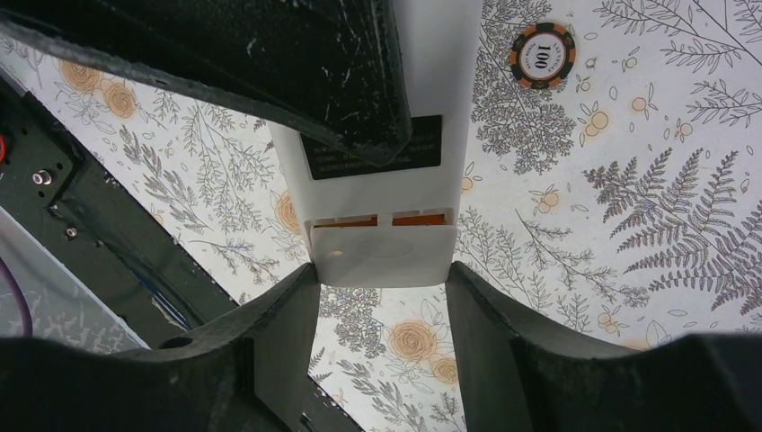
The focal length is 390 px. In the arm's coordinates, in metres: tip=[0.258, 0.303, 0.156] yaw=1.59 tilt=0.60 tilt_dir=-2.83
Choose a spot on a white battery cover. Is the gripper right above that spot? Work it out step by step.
White battery cover: pixel (381, 256)
Where the gripper would land: (382, 268)
Offset right in the picture: about 0.002 m
Offset up in the picture: about 0.010 m
Picture right, in the arm's axes = (cos(yaw), sin(yaw)) = (cos(1.59), sin(1.59)) = (-0.019, 1.000)
Picture up, in the arm's axes = (-sin(yaw), cos(yaw)) = (-1.000, -0.019)
Move = offset right * picture right + offset up * picture up = 0.002 * (-0.019, 1.000) + 0.010 * (-1.000, -0.019) = (-0.010, 0.002) m
Goal = tip + move = (0.258, 0.303) + (-0.010, 0.002) = (0.248, 0.305) m
Length of the move = sqrt((-0.010)^2 + 0.002^2) = 0.010 m
Lined up (within 0.02 m)? 0.010 < 0.02, so yes
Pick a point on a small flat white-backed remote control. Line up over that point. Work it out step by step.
Small flat white-backed remote control: pixel (436, 73)
Where the gripper would land: (382, 268)
Offset right in the picture: about 0.021 m
Offset up in the picture: about 0.068 m
Picture right, in the arm's axes = (cos(yaw), sin(yaw)) = (cos(1.59), sin(1.59)) = (-0.019, 1.000)
Picture up, in the arm's axes = (-sin(yaw), cos(yaw)) = (-1.000, -0.019)
Move = offset right * picture right + offset up * picture up = 0.021 * (-0.019, 1.000) + 0.068 * (-1.000, -0.019) = (-0.068, 0.020) m
Goal = tip + move = (0.258, 0.303) + (-0.068, 0.020) = (0.190, 0.323) m
Length of the move = sqrt((-0.068)^2 + 0.020^2) = 0.071 m
Lined up before the move (within 0.02 m)? 0.071 >= 0.02, so no
